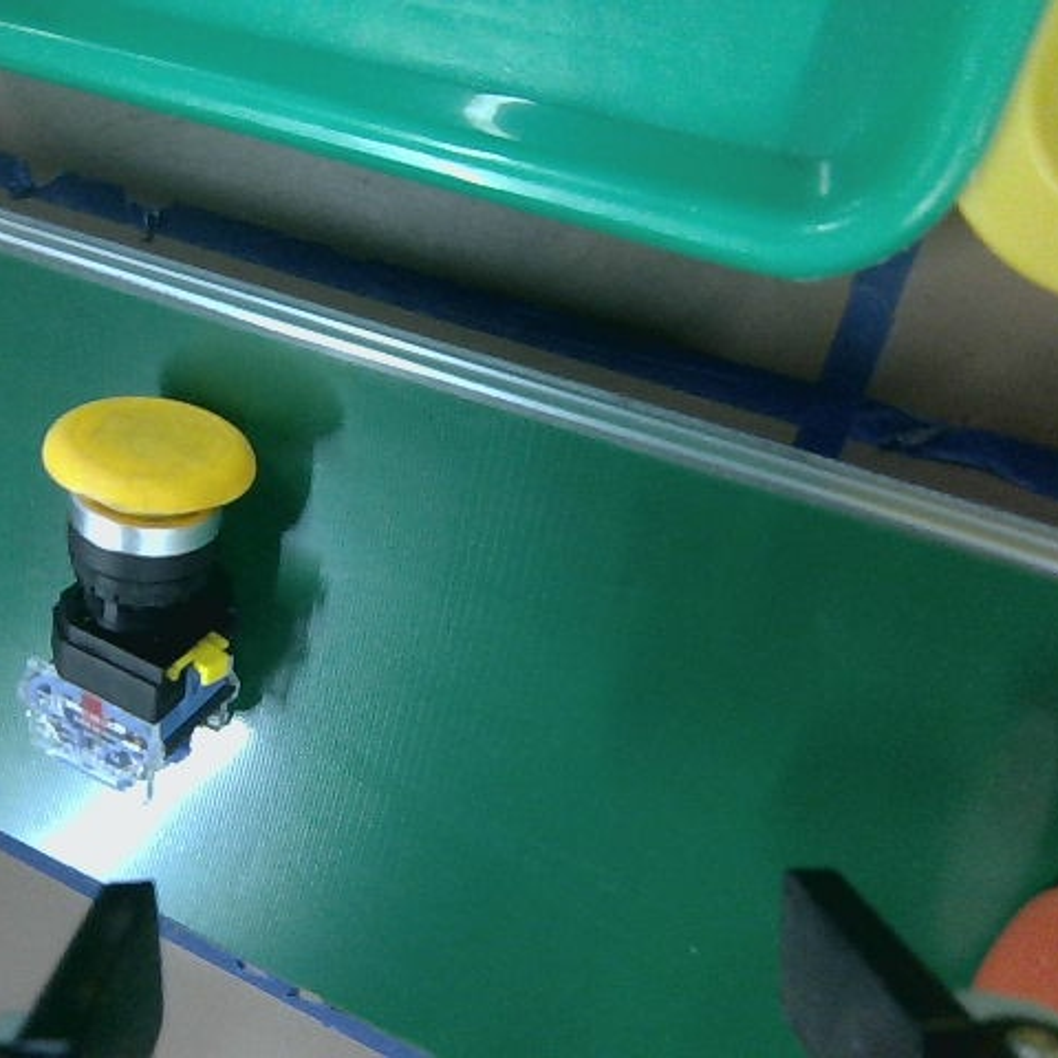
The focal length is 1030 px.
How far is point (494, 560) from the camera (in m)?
0.194
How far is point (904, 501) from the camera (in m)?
0.168
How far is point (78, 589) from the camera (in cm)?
20.5
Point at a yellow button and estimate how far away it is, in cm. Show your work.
Position in the image: (146, 457)
Edges: (42, 457), (254, 457)
Size in pixels = 254 - 42 = 212 px
Actual size ≈ 4.0 cm
Depth = focal length · actual size / size in pixels = 1030 · 4.0 / 212 = 19.4 cm
